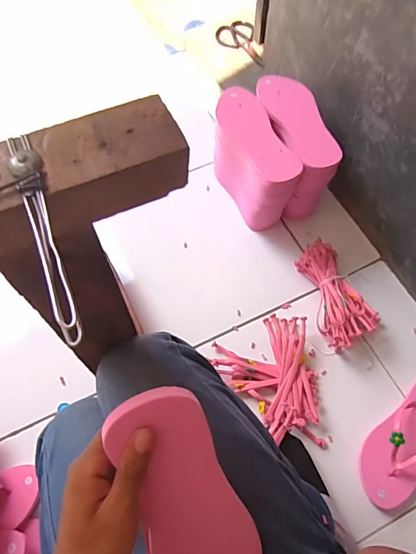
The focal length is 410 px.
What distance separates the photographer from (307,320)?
77.4 centimetres

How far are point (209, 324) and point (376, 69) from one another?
20.59 inches

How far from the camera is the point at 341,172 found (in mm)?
863

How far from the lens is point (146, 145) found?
10.24 inches

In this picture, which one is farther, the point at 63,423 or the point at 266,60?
the point at 266,60

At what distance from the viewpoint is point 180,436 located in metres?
0.312

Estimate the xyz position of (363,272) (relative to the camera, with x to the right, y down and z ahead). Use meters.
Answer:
(0.315, -0.010, 0.836)

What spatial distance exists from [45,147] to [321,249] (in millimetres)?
619

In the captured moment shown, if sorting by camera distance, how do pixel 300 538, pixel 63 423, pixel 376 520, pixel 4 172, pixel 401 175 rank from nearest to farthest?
pixel 4 172 → pixel 300 538 → pixel 63 423 → pixel 376 520 → pixel 401 175

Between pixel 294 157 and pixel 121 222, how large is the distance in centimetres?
36.8

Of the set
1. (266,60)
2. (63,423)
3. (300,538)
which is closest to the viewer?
(300,538)

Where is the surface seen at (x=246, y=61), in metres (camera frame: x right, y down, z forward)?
(0.095, -0.531, 1.024)

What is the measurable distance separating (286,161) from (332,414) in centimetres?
44.7

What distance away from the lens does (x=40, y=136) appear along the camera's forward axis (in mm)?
262

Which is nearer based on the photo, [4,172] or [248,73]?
[4,172]

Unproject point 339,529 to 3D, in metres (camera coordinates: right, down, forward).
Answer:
(0.184, 0.355, 0.576)

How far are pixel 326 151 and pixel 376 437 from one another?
19.43 inches

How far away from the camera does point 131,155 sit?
0.841ft

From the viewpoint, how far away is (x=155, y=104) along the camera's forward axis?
10.89 inches

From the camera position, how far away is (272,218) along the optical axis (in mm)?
849

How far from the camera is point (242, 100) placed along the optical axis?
2.598ft

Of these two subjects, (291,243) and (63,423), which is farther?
(291,243)

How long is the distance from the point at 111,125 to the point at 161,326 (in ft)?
1.773
